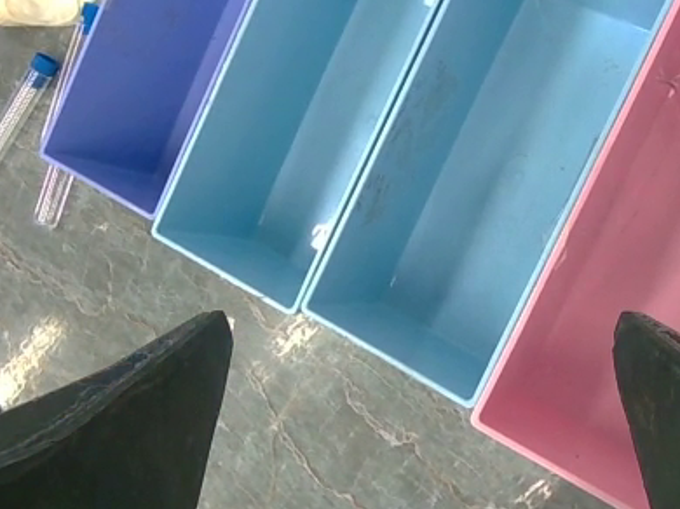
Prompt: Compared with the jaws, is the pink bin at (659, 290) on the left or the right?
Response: right

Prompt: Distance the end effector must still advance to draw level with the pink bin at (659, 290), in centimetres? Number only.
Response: 8.3

